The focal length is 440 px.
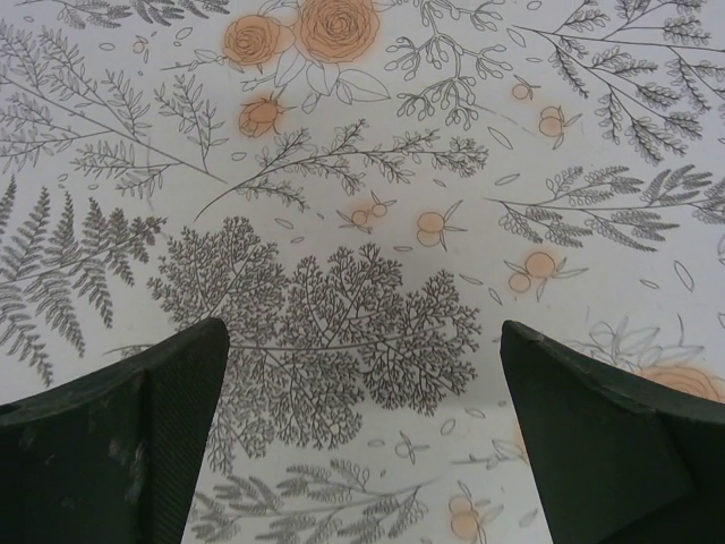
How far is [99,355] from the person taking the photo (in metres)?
0.20

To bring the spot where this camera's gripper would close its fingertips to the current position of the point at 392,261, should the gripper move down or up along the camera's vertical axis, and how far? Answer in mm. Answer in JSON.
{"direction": "up", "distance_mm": 24}

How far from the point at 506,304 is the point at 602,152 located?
0.250ft

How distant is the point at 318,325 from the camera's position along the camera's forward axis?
0.19 meters

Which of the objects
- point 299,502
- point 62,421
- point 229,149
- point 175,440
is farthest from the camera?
point 229,149

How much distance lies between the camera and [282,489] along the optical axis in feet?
0.59

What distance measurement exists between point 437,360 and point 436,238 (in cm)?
5.1

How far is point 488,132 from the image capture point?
0.19 metres

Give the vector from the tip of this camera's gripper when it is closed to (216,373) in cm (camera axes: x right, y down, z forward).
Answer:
(-4.6, 1.3, -0.8)

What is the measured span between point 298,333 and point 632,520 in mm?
136

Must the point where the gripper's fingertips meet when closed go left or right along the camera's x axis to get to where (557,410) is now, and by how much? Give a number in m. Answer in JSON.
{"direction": "right", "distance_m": 0.045}

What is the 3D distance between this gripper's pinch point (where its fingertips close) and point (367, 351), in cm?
3.8

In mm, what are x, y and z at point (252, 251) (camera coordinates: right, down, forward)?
(-47, -10, 196)

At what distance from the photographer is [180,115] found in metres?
0.21

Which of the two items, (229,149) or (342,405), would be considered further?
(229,149)

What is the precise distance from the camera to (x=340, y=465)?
0.590 ft

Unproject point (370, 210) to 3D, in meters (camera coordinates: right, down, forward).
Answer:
(0.006, -0.027, 0.193)

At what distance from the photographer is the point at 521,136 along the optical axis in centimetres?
19.0

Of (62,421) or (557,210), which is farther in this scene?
(557,210)

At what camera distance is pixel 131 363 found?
10.4 cm

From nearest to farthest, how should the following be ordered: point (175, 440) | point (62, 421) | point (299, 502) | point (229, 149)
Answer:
1. point (62, 421)
2. point (175, 440)
3. point (299, 502)
4. point (229, 149)

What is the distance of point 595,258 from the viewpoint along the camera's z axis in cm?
18.0

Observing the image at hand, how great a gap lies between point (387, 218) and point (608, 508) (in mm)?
134

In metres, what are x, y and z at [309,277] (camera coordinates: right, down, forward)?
(-0.021, 0.002, 0.192)

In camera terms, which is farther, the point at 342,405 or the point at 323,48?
the point at 323,48

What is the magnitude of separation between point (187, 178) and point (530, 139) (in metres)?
0.15
